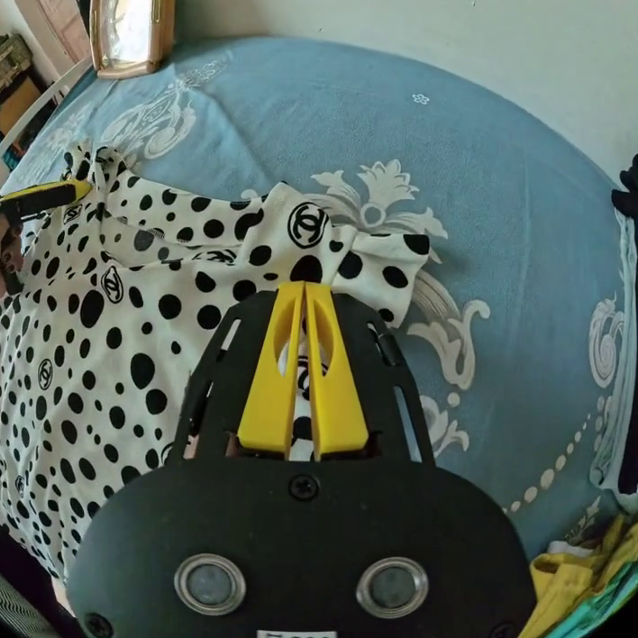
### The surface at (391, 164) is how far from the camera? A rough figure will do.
approx. 24 cm

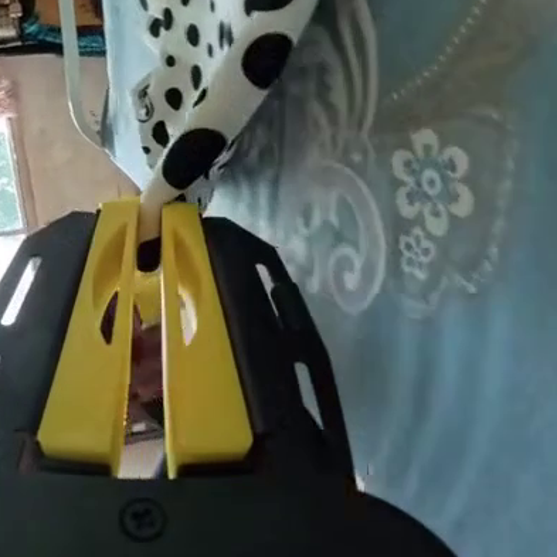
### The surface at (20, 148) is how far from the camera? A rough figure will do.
approx. 269 cm

